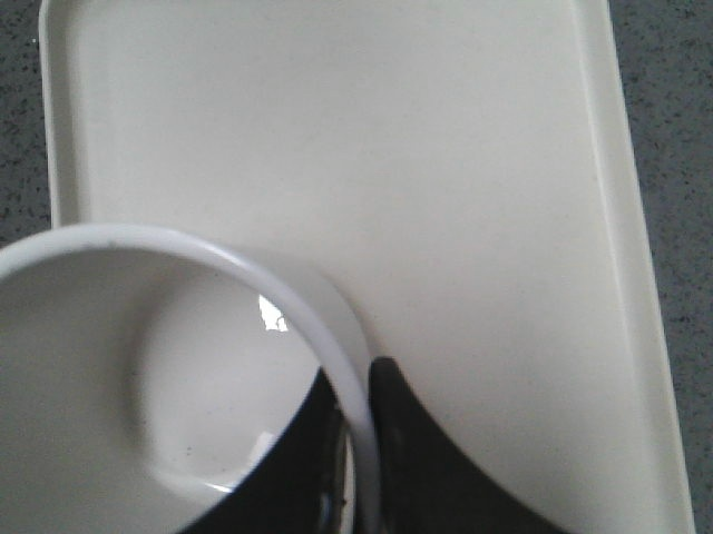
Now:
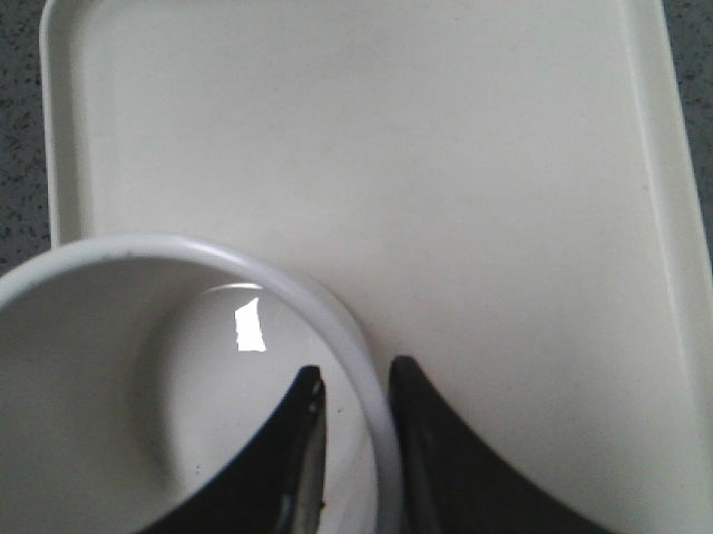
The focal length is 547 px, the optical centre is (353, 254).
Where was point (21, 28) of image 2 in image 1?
[18, 18]
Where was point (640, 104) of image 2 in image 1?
[590, 102]
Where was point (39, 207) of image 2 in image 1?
[37, 189]
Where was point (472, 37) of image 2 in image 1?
[442, 38]
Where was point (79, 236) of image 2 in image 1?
[78, 217]
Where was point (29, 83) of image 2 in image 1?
[26, 71]
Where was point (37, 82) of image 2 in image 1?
[34, 70]
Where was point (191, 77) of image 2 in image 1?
[182, 69]
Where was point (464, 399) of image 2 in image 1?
[433, 366]
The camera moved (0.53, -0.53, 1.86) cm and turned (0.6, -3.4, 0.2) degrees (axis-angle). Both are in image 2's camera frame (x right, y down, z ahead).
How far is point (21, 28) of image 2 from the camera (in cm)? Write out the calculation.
In image 1: (18, 18)
Lens distortion: small
With the camera's turn undone = (18, 18) rotated by (-0.6, 3.4, -0.2) degrees = (62, 34)
Shift in x = 62 − 21 = 41 px
Pixels from centre = 62 − 353 = -291 px
Depth = (focal length × move right − pixels from centre × move ahead) / shift = (547 × 0.53 − (-291) × 1.86) / 41 = (289.91 − (-541.26)) / 41 = 831.17 / 41 = 20.3 cm
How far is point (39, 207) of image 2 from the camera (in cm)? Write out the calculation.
In image 1: (37, 189)
Lens distortion: small
With the camera's turn undone = (37, 189) rotated by (-0.6, 3.4, -0.2) degrees = (79, 198)
Shift in x = 79 − 39 = 40 px
Pixels from centre = 79 − 353 = -274 px
Depth = (focal length × move right − pixels from centre × move ahead) / shift = (547 × 0.53 − (-274) × 1.86) / 40 = (289.91 − (-509.64)) / 40 = 799.55 / 40 = 20.0 cm
